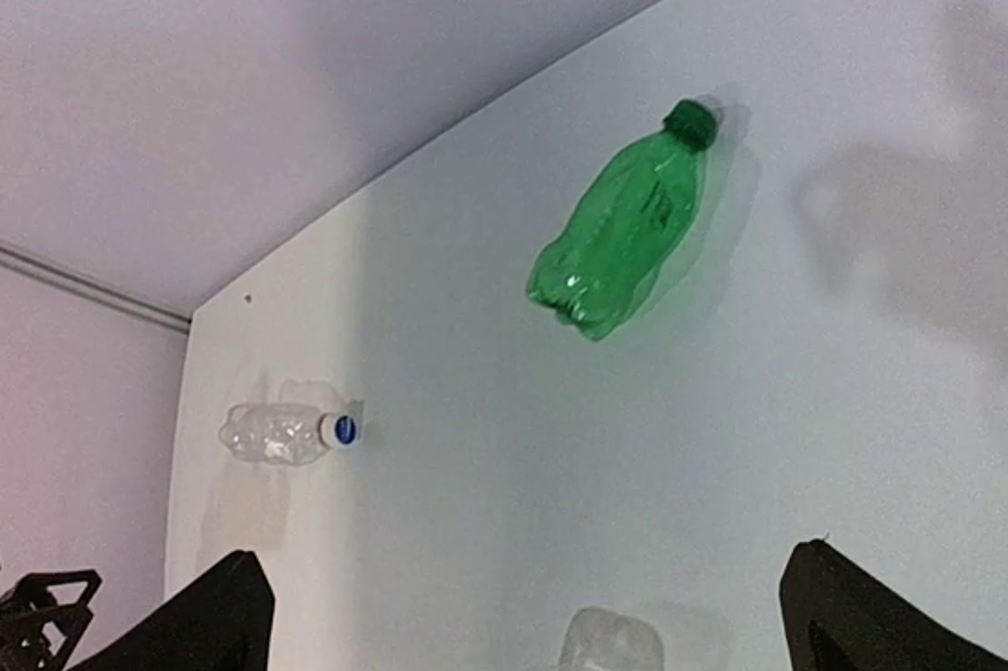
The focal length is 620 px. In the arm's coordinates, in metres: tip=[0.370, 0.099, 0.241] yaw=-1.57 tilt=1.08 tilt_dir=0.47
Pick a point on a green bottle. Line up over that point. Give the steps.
Green bottle: pixel (595, 273)
Where the gripper would land: (839, 547)
Gap right in the image ≈ -0.097 m
Gap up in the image ≈ 0.161 m
Image right, in the arm's axes = (cos(yaw), sin(yaw)) = (cos(-1.57), sin(-1.57)) = (0.001, -1.000)
Image up, in the arm's axes = (-sin(yaw), cos(yaw)) = (1.000, 0.001)
Move = gap right · image right + gap up · image up = -0.097 · (0.001, -1.000) + 0.161 · (1.000, 0.001) = (0.161, 0.097) m
Goal = tip + move = (0.370, 0.099) + (0.161, 0.097) = (0.531, 0.196) m
Length of the move = √(0.161² + 0.097²) = 0.188 m
Lined up already (within 0.02 m)? 0.188 ≥ 0.02, so no
